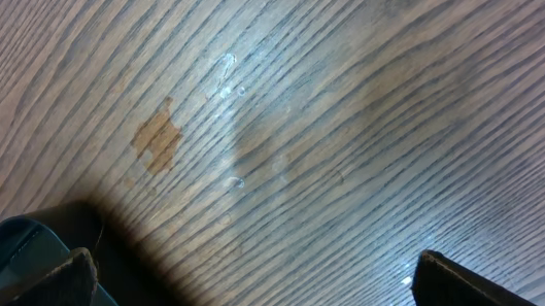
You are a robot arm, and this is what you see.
The surface at (464, 48) is how far from the surface at (1, 93)?
a: 22.8 in
b: 5.1 in
c: 48.2 in
d: 10.8 in
d
The surface at (264, 197) is how far from the surface at (376, 185)?
a: 1.3 in
b: 4.7 in
c: 2.5 in
c
The surface at (48, 304) is how far from the surface at (544, 290)?
a: 6.2 in
b: 9.0 in
c: 13.2 in
d: 19.2 in
b
I wonder if the surface at (48, 304) is further away from the camera than the surface at (376, 185).
a: Yes
b: No
b
The surface at (264, 197) is how far from the camera?
a: 7.8 in
b: 11.4 in
a
What's the distance from my viewpoint to the surface at (464, 48)?
a: 22.0 in
b: 6.6 in
c: 12.0 in
d: 40.3 in
b
Does the surface at (523, 199) lie farther from the camera than the surface at (1, 93)?
a: Yes
b: No
b
